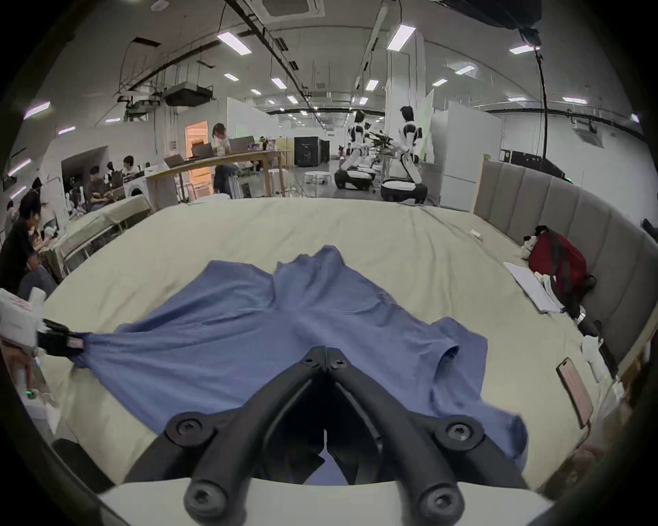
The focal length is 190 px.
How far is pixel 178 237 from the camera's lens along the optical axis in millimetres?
566

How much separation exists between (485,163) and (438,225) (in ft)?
1.934

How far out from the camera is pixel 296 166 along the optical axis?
6.685 m

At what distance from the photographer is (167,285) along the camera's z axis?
343 millimetres

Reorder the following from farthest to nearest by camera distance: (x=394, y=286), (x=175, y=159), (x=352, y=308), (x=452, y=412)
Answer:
1. (x=175, y=159)
2. (x=394, y=286)
3. (x=352, y=308)
4. (x=452, y=412)

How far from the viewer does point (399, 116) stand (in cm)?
417.0

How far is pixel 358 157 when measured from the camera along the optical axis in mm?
3264

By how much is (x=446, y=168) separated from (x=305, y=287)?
306.6 cm

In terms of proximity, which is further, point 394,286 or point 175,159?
point 175,159

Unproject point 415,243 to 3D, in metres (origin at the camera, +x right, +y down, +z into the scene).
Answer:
(0.257, -0.059, 0.543)

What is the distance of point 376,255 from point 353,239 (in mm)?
104

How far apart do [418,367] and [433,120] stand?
386.6 cm

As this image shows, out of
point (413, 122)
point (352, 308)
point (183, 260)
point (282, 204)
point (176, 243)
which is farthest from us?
point (413, 122)

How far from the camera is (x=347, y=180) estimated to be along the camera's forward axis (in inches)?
130.57

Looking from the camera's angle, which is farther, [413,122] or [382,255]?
[413,122]

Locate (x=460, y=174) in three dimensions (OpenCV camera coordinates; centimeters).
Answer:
(199.2, -135.0, 233.6)

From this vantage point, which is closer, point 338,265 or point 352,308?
point 352,308

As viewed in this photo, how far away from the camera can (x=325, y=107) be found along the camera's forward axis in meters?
6.133

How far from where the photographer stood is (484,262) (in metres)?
0.460

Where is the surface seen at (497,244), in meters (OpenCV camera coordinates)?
(0.654, -0.072, 0.569)

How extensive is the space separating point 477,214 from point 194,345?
1304 mm

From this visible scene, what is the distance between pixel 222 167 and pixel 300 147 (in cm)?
531.9

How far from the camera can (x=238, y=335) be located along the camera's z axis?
25.3 cm
